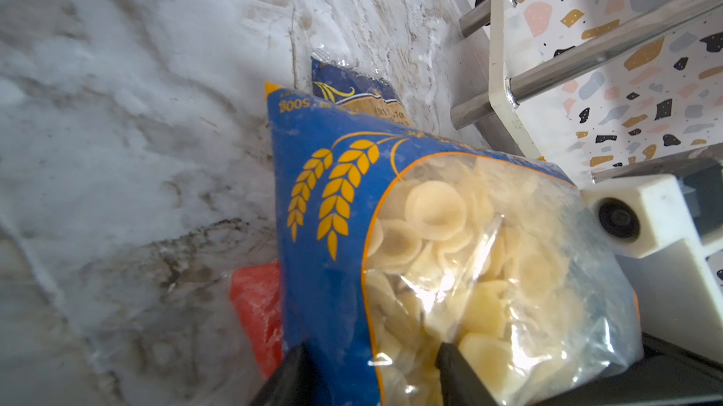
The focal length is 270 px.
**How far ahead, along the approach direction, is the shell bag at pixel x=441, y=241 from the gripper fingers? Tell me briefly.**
Estimated 1.3 centimeters.

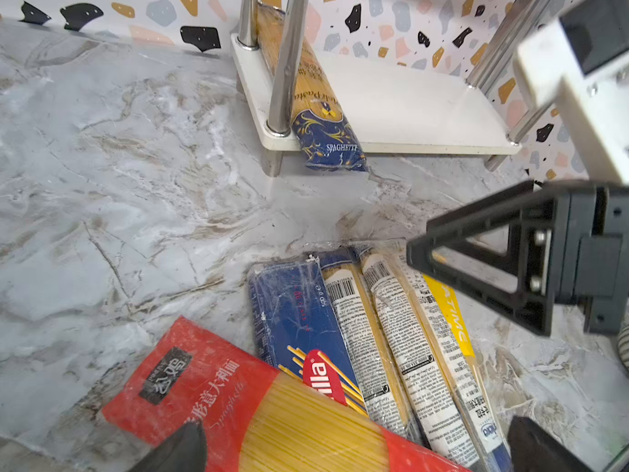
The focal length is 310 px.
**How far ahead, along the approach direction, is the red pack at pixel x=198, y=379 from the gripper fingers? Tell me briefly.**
Estimated 11.5 centimeters.

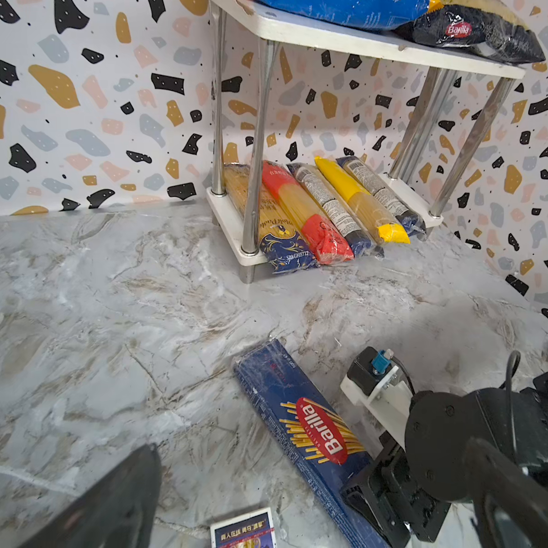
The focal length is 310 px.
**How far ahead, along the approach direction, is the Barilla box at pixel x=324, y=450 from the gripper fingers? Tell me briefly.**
Estimated 17.4 centimeters.

